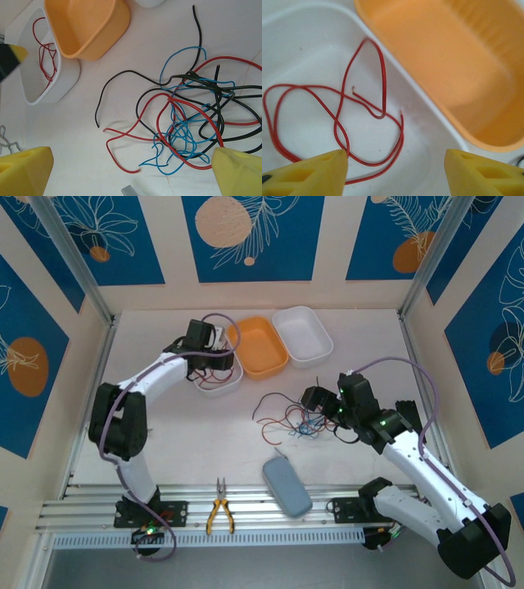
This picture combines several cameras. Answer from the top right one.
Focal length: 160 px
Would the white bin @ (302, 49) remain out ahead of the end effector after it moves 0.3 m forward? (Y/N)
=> N
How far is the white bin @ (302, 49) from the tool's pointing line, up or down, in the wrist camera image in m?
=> up: 0.041
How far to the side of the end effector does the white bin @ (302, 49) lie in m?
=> left: 0.113
